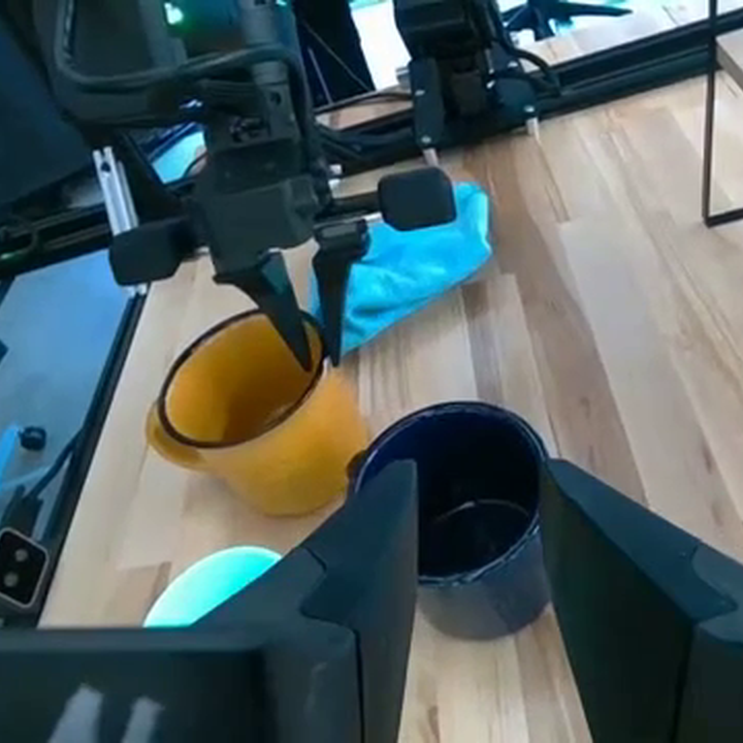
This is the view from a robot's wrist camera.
The soft blue cloth at pixel <417, 261>: how far in front of the fingers, along the direction the hand points (mm)? Roughly is fine. Answer in a sentence.

Moving straight along its axis, the tool tip reaches the level of the soft blue cloth at pixel <417, 261> after 442 mm.

right of the claw: the amber mug at pixel <279, 434>?

No.

In which lateral direction, left or right, does the soft blue cloth at pixel <417, 261> sit relative to the gripper? Answer in a sentence.

To center on the soft blue cloth at pixel <417, 261>, the arm must translate left.

